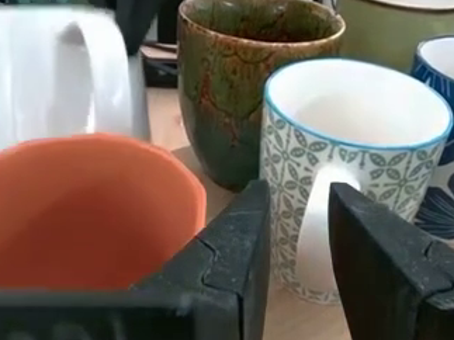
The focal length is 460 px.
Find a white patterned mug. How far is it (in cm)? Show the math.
Location: (356, 128)
Opposite edges: (262, 176), (425, 186)
Apparent size = √((425 - 262)² + (186 - 176)²) = 163 px
Physical size ≈ 7.6 cm
Distance = focal length × physical size / apparent size = 460 × 7.6 / 163 = 21.4 cm
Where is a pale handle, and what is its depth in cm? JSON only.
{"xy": [312, 252], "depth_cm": 18.1}
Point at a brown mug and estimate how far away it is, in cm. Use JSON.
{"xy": [302, 27], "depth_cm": 32.2}
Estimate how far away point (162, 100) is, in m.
0.73
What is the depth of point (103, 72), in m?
0.23
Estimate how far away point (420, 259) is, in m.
0.07
